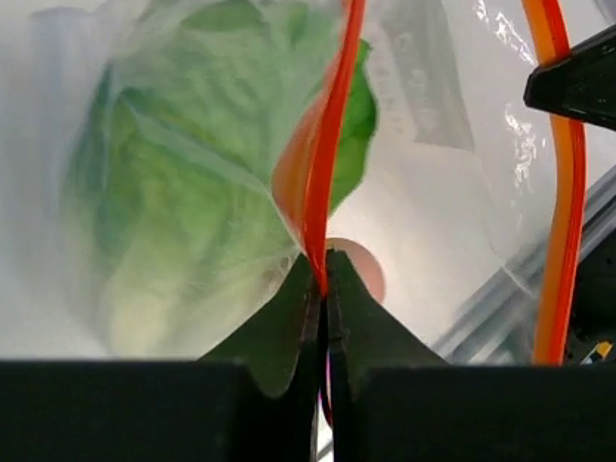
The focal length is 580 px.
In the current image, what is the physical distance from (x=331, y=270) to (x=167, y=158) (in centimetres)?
23.1

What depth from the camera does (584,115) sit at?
7.46 inches

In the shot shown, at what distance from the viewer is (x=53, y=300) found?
1.305ft

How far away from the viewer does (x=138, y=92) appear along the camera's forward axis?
33.4 centimetres

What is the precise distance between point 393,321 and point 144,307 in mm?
298

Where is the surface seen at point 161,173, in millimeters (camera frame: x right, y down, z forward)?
(-85, -34, 337)

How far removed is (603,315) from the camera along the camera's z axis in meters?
0.510

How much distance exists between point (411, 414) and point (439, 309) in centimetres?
49.3

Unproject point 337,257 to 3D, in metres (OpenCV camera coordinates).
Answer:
(0.007, 0.006, 0.136)

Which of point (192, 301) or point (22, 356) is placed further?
point (22, 356)

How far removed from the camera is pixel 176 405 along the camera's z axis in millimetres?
33

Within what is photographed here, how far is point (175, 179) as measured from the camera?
13.21 inches

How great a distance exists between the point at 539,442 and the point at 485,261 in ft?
1.719

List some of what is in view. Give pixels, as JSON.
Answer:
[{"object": "zipper", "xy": [347, 52]}]

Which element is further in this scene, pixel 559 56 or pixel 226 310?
pixel 226 310

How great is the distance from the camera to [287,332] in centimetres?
9.1

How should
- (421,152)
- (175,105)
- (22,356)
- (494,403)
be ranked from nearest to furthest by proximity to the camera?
(494,403), (175,105), (22,356), (421,152)

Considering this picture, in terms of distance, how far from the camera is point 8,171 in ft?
1.284
